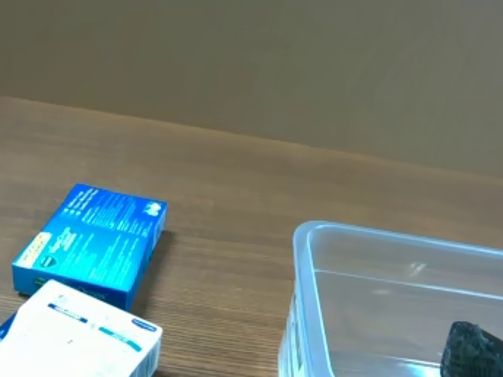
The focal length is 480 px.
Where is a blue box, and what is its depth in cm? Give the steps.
Pixel: (91, 249)
Opposite edges: (38, 235), (148, 259)
Size in the image = sqrt((148 - 38)^2 + (259 - 235)^2) = 113 px
True size: about 8.3 cm
Distance = focal length * true size / size in the image = 480 * 8.3 / 113 = 35.3 cm
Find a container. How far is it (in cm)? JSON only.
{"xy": [386, 285], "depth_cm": 29.8}
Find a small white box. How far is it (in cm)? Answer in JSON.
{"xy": [72, 351], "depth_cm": 24.6}
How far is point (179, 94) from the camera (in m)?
0.621
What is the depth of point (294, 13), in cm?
55.9
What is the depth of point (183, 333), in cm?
32.8
